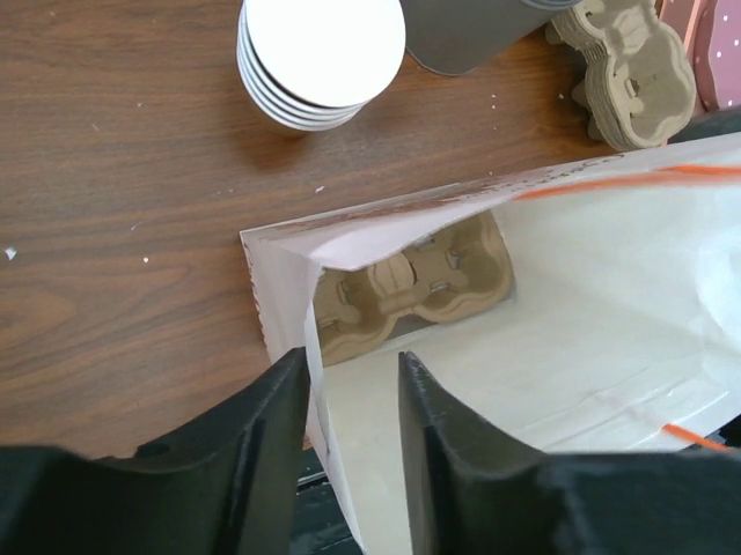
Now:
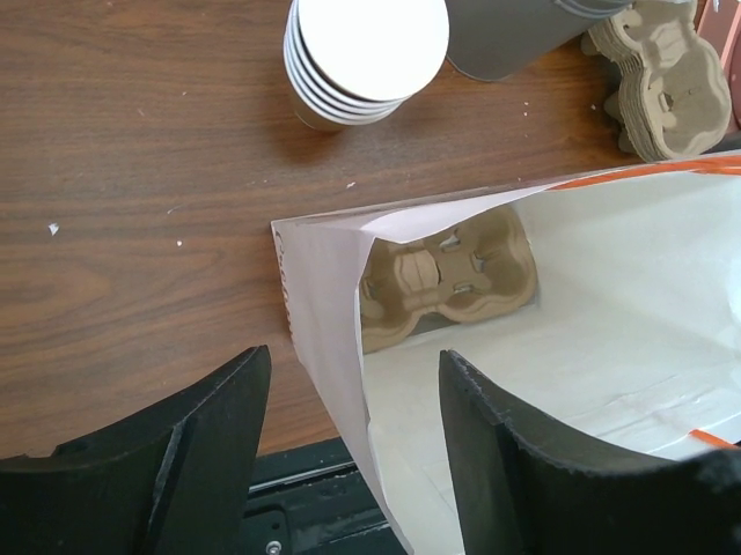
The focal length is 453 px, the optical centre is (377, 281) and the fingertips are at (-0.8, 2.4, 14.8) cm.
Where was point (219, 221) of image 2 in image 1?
[186, 234]
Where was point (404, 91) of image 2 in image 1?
[364, 96]
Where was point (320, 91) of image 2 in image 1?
[277, 101]
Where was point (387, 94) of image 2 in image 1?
[345, 100]
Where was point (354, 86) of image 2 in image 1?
[310, 94]
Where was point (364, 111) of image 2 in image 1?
[324, 117]
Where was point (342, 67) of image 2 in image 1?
[296, 76]
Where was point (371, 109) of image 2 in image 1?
[331, 115]
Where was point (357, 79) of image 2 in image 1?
[313, 87]
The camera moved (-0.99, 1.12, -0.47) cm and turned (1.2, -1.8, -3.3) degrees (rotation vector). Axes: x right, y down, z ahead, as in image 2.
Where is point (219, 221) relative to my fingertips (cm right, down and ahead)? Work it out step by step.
Match in image 1: (186, 234)
Lens distortion: small, but there's too little parallax to triangulate reliably
Depth ≈ 37.1 cm
Right of the camera ≈ -13.1 cm
Down from the camera ≈ -4.9 cm
From the fingertips = (right, down, depth) - fingertips = (-13.1, -4.9, 37.1) - (-0.8, 2.4, 14.8) = (-12.3, -7.3, 22.3) cm
If I closed now, would that point be between the fingertips? no
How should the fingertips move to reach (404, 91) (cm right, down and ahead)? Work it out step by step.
Match in image 1: (364, 96)
Lens distortion: small
Without the rotation = (364, 96) rotated by (-1.2, 1.8, 3.3) degrees = (389, 107)
Disparity in y = 107 - 91 = 16 px
Pixels from centre = 107 - 281 = -174 px
Depth = (focal length * move down - pixels from centre * move ahead) / disparity = (453 * 1.12 - (-174) * (-0.47)) / 16 = (507.36 - 81.78) / 16 = 425.58 / 16 = 26.6 cm
Right of the camera = (x - centre x) * depth / focal length = (404 - 377) * 26.6 / 453 = 1.6 cm
Down from the camera = (y - centre y) * depth / focal length = (91 - 281) * 26.6 / 453 = -11.2 cm
From the fingertips = (right, down, depth) - fingertips = (1.6, -11.2, 26.6) - (-0.8, 2.4, 14.8) = (2.4, -13.6, 11.8) cm
If I closed now, would that point be between the fingertips? no
